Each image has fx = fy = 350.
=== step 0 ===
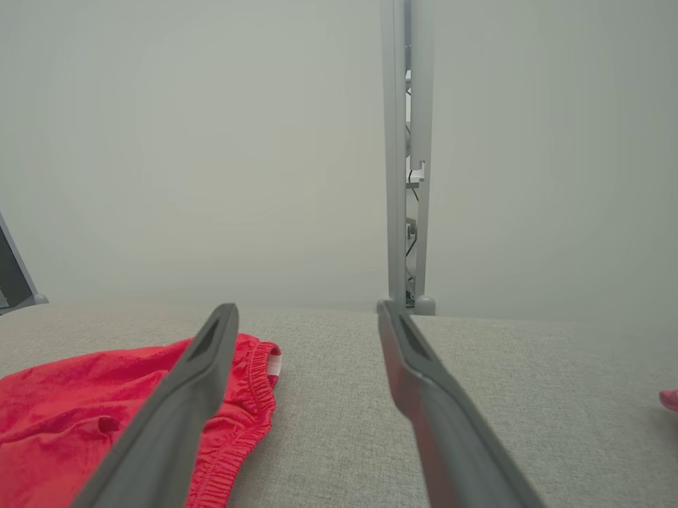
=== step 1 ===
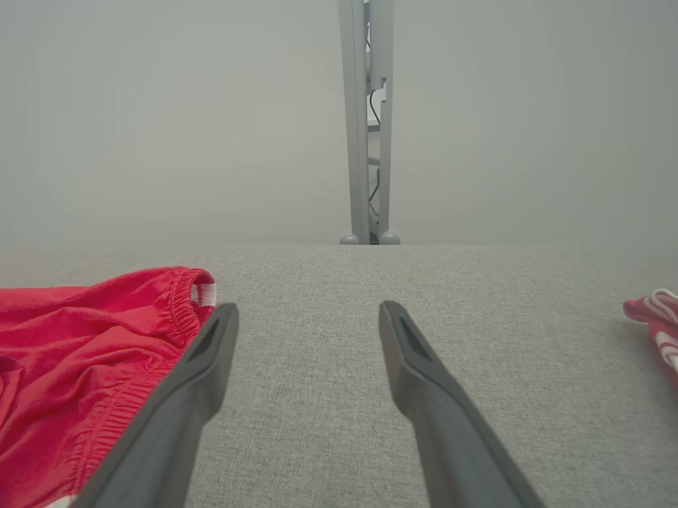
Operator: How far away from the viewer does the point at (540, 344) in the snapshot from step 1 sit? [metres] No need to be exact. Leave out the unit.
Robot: 0.22
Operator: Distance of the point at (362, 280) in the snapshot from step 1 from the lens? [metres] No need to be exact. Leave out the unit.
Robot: 0.31
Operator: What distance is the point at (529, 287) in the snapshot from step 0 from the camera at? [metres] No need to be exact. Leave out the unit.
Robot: 0.66
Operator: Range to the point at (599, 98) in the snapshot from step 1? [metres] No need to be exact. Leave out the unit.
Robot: 0.54
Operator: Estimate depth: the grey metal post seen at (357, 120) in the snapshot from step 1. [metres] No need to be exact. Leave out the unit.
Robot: 0.59
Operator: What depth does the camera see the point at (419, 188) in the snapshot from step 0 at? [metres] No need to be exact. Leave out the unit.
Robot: 0.64
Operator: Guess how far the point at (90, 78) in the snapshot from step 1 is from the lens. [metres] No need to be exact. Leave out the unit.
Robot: 0.59
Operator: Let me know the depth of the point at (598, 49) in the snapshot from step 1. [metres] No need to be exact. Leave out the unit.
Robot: 0.51
